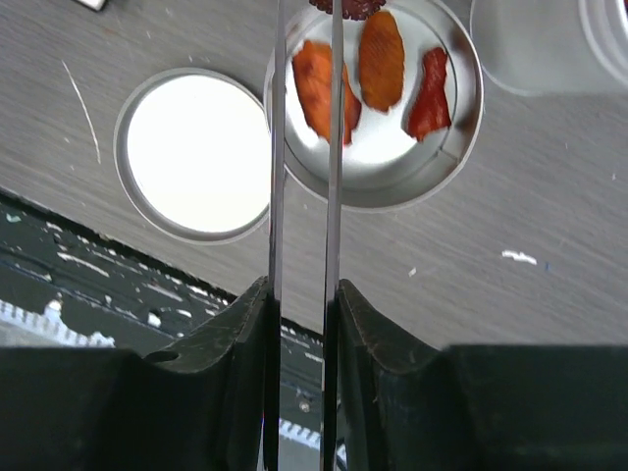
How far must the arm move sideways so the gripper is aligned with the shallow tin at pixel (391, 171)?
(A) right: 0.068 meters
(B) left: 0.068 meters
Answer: A
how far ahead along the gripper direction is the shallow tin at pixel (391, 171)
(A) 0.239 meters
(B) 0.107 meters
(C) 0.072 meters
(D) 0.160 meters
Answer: D
